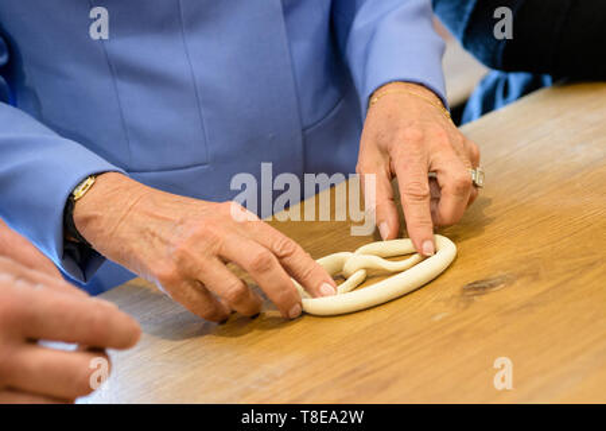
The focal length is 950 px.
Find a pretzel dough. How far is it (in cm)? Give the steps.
Position in the image: (376, 261)
Edge pixels: (302, 301), (455, 248)
Apparent span = √((455 - 302)² + (301 - 248)²) = 162 px
Real span ≈ 11.0 cm
Depth = focal length × real span / apparent span = 950 × 11.0 / 162 = 64.5 cm
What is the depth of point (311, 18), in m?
0.804
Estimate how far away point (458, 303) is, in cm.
61.1
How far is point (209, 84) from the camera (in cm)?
75.8
